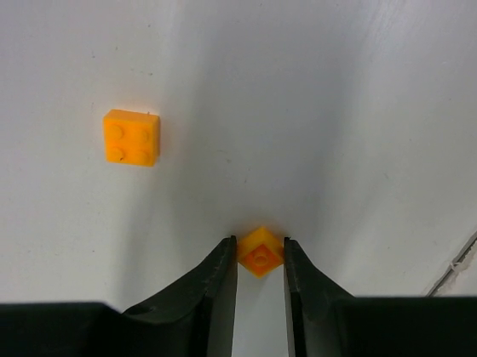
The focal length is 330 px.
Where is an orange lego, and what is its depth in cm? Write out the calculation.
Pixel: (131, 132)
Edge pixels: (128, 163), (133, 112)
Apparent span = √((133 − 128)² + (163 − 112)²) = 51 px
True span ≈ 1.8 cm
Distance from the camera = focal length × true span / apparent span = 330 × 1.8 / 51 = 11.6 cm
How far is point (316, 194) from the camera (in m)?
0.139
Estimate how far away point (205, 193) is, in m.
0.135
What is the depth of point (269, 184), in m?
0.135
